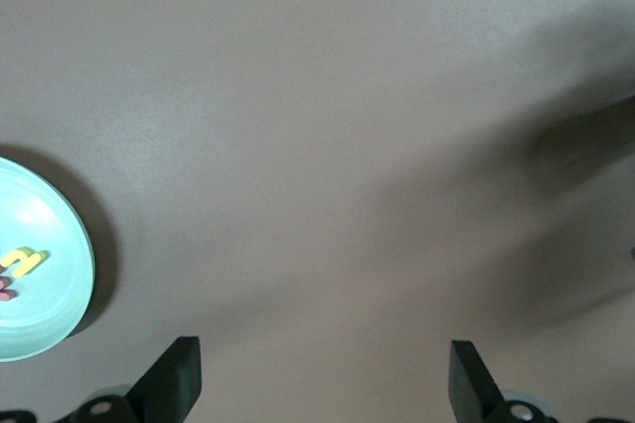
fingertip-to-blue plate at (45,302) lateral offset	284 millimetres to the left
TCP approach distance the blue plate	232 millimetres
